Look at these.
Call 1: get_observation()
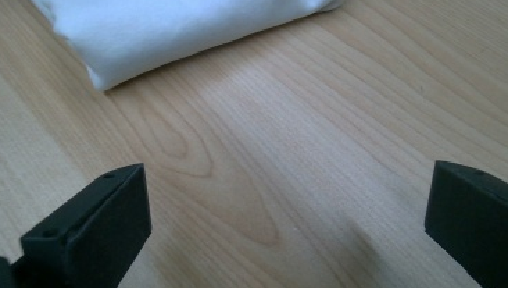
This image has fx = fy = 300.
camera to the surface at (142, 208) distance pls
82 mm
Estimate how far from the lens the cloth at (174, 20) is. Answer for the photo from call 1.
126 mm
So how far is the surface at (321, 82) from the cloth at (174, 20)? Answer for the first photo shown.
71 mm
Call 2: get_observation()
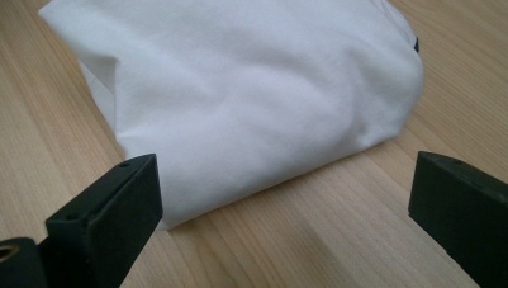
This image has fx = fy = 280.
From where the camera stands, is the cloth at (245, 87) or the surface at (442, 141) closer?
the cloth at (245, 87)
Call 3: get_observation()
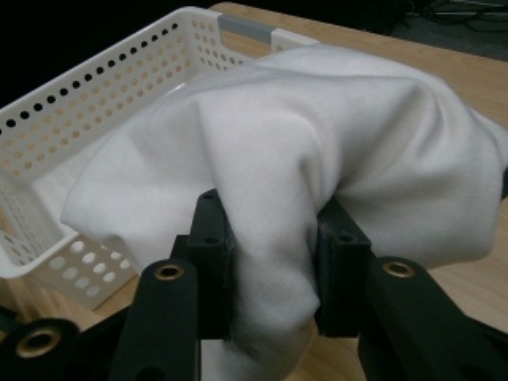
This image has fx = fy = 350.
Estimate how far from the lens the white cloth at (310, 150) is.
78 mm
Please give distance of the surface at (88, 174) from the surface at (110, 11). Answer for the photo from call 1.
65 mm
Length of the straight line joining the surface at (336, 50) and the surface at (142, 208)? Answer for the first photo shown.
122 mm
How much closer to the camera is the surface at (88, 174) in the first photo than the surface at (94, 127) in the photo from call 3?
270 mm
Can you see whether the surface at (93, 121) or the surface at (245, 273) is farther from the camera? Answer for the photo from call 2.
the surface at (93, 121)
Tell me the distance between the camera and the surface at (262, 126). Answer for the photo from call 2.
125 mm
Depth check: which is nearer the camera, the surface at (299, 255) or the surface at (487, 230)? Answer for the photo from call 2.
the surface at (487, 230)
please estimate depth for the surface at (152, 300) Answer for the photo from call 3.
58 mm
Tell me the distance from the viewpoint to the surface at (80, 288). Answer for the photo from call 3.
235 mm
